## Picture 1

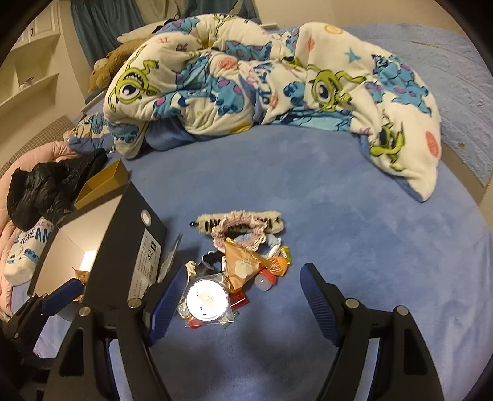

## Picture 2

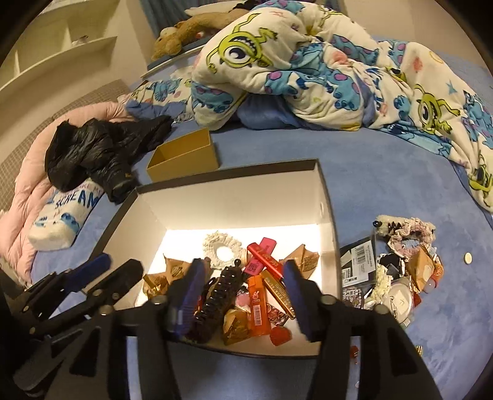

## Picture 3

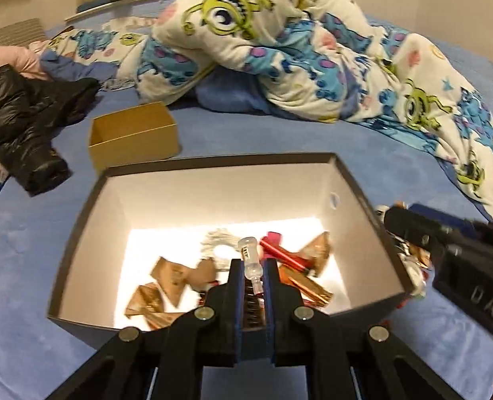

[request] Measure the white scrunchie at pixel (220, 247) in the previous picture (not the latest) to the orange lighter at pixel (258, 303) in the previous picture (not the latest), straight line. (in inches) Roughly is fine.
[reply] Straight line: 5 inches.
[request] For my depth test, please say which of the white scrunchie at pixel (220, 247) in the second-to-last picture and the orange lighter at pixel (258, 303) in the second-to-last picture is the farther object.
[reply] The white scrunchie is more distant.
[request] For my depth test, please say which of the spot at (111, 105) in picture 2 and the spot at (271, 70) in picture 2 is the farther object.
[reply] The spot at (111, 105) in picture 2, by depth.
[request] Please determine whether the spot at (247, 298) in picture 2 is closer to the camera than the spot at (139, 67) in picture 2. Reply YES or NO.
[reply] YES
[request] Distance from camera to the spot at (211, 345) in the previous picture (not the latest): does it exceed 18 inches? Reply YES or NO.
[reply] NO
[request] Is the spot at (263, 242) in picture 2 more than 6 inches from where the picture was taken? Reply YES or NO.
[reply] YES
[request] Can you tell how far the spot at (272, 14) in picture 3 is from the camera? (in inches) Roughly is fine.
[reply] About 19 inches.
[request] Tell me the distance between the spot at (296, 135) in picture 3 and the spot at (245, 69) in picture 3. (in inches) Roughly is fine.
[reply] It's about 9 inches.
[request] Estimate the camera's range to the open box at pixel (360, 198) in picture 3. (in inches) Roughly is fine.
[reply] Approximately 10 inches.
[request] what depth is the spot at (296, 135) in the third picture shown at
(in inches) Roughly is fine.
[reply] The spot at (296, 135) in the third picture shown sits about 24 inches away.
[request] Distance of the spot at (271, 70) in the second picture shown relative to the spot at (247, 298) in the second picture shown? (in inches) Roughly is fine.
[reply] Around 23 inches, point to point.
